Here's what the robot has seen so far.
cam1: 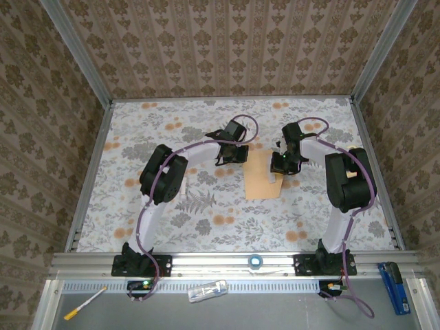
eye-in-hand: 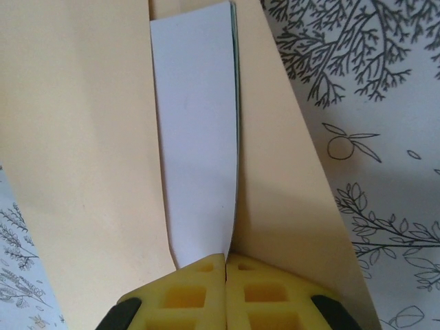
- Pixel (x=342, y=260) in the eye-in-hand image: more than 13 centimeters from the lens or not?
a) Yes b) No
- b
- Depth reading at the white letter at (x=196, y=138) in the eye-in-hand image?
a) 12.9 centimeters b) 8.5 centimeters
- b
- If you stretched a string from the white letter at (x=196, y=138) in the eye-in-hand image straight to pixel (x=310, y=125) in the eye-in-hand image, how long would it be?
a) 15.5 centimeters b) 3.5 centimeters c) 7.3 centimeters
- b
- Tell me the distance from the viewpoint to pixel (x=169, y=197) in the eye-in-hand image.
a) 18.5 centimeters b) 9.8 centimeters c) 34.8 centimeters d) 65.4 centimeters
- b
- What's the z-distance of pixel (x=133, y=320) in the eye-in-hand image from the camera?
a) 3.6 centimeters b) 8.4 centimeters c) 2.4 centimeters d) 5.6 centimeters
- d
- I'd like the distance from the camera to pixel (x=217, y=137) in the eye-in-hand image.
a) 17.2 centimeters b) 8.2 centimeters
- b
